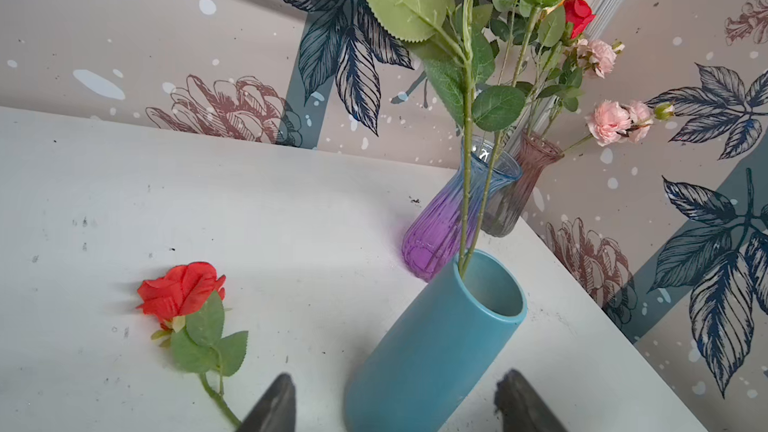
If the red rose at (175, 294) were packed so it is in the same image column as the blue vase at (428, 361), would that mean pushing it right?
[A] no [B] yes
[B]
Sweeping across the image from its left edge, which of the red rose at (175, 294) or the blue vase at (428, 361) would the gripper draw level with first?
[A] the red rose [B] the blue vase
[A]
